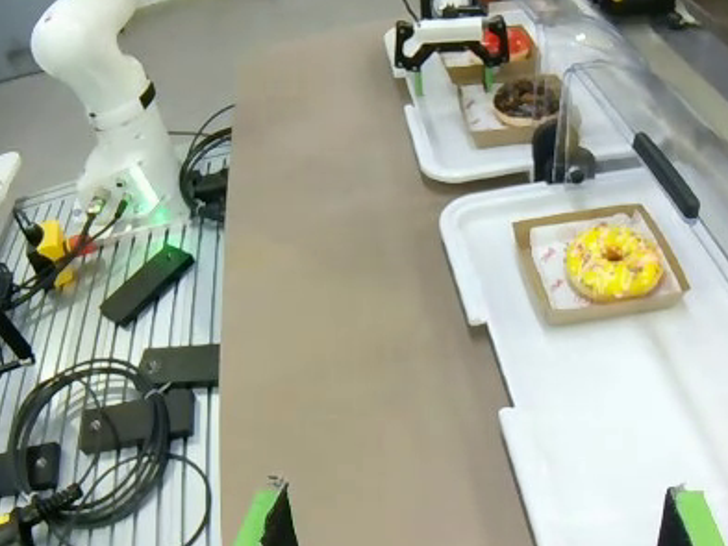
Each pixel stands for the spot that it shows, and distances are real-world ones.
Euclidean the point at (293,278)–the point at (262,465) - 22.4 cm
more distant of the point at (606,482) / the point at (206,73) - the point at (206,73)
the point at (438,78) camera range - 95.8 cm
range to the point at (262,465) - 55.0 cm
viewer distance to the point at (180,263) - 97.7 cm
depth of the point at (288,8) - 357.8 cm
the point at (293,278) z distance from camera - 71.0 cm
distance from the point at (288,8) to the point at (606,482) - 357.4 cm
